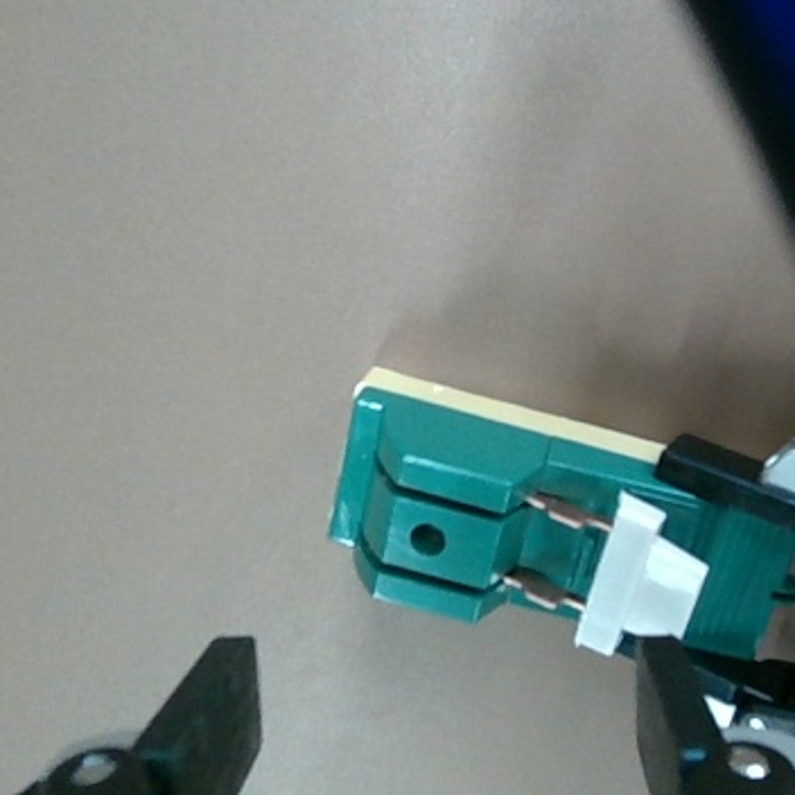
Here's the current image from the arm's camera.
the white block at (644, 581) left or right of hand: right
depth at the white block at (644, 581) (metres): 0.207
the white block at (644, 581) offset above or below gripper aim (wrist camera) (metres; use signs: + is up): 0.003
